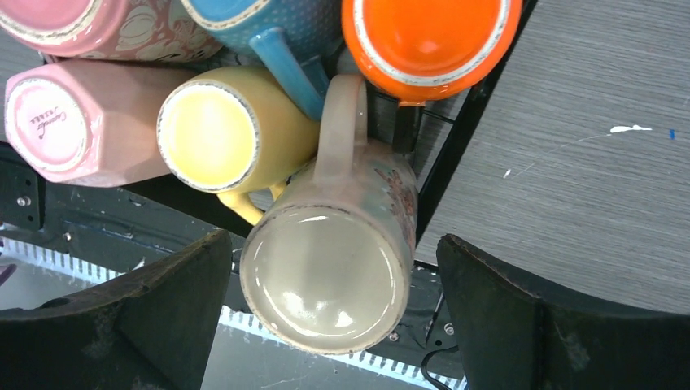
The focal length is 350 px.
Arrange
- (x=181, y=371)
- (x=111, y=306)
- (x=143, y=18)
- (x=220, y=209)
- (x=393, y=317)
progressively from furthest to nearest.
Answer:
(x=220, y=209) > (x=143, y=18) > (x=393, y=317) > (x=181, y=371) > (x=111, y=306)

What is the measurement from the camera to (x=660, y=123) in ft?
0.835

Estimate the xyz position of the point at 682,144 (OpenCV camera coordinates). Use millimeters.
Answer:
(251, -41, 256)

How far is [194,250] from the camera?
11.9 cm

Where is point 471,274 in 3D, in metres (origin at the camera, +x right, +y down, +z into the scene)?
(0.042, 0.024, 0.113)

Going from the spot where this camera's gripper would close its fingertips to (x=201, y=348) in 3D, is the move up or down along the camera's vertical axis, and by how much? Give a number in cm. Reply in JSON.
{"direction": "down", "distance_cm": 3.2}

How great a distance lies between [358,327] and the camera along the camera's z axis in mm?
150

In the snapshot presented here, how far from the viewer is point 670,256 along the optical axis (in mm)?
281

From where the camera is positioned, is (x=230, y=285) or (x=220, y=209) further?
(x=230, y=285)

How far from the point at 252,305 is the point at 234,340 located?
0.832 ft

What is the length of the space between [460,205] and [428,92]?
14.9 centimetres

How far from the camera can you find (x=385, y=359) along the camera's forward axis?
35.2cm

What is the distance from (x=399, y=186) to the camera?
20.0 centimetres

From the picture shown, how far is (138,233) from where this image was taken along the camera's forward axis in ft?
1.169

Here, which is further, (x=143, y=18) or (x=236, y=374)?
(x=236, y=374)

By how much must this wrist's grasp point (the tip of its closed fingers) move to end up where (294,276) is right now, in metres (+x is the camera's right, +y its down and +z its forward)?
(-0.016, 0.014, -0.002)

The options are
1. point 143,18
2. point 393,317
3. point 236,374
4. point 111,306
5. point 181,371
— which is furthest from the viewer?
point 236,374

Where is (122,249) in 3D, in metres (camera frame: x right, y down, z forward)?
(-0.226, 0.052, 0.362)

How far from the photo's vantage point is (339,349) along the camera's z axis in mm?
155

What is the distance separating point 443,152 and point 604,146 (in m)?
0.127

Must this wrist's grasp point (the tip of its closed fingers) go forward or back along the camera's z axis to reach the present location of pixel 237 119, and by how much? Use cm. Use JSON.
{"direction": "forward", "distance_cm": 2.2}

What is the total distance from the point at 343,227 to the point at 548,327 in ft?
0.269

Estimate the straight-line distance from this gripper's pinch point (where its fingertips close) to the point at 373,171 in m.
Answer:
0.054

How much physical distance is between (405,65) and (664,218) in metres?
0.259

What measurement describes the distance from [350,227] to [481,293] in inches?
2.16

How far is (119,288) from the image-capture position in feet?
0.284

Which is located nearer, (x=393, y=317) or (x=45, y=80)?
(x=393, y=317)
